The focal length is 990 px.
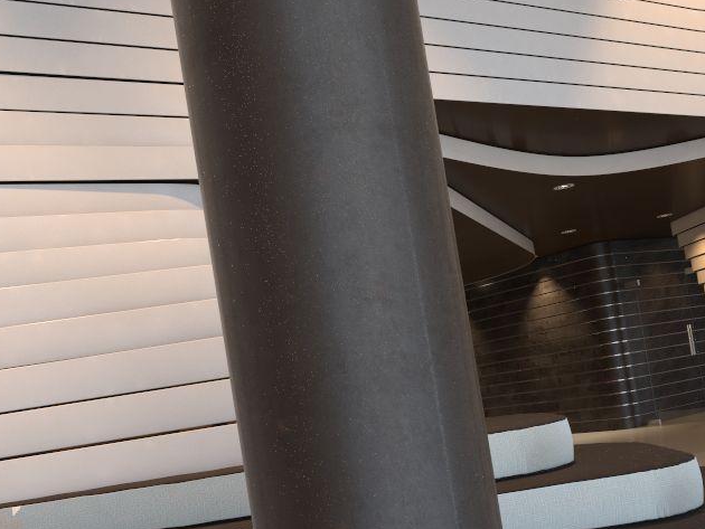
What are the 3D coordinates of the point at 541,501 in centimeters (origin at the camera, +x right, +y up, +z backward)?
(61, -76, -310)

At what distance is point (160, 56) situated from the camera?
5.33 metres

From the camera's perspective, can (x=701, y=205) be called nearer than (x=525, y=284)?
Yes

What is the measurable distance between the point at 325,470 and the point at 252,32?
1.99 feet

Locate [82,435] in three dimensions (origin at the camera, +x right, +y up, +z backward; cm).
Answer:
(-107, -68, -389)

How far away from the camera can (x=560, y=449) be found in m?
3.46

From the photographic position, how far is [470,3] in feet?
22.2

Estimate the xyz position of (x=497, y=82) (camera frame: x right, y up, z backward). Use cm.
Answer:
(97, 121, -676)

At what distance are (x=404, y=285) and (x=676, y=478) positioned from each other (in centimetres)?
212

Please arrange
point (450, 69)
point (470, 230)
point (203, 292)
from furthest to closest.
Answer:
point (470, 230) > point (450, 69) > point (203, 292)

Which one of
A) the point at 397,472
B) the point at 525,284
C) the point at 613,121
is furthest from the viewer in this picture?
the point at 525,284

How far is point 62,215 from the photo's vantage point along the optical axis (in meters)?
4.67

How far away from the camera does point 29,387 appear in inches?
156

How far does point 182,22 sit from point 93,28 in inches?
153

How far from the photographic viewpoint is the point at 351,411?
132cm

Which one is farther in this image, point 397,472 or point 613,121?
point 613,121

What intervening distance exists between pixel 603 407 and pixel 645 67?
7330 mm

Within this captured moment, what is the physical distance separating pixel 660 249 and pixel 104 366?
10.9 metres

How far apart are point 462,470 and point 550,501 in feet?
6.11

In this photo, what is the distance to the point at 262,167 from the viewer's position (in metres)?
1.38

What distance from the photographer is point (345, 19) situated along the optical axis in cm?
140

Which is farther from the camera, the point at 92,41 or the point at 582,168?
the point at 582,168

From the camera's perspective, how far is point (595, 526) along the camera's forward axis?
3083mm
